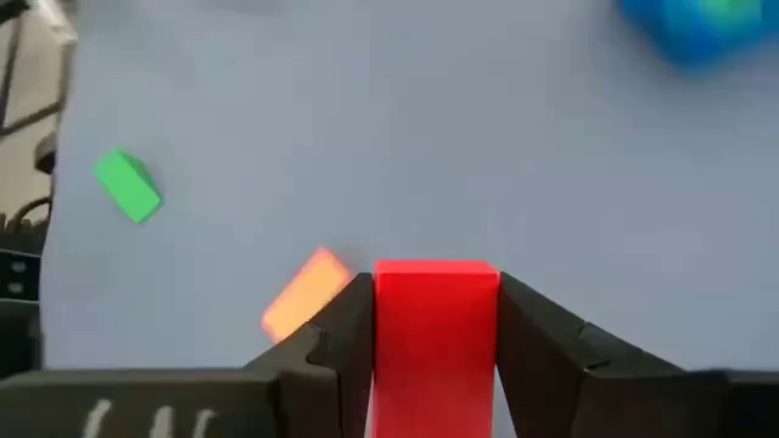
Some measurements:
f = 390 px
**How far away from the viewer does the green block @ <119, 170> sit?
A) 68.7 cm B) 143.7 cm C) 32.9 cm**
C

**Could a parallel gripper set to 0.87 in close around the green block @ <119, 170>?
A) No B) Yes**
A

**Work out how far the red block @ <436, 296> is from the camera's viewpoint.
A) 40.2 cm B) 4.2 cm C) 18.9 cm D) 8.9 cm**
D

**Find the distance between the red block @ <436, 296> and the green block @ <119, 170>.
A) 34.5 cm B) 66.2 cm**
A

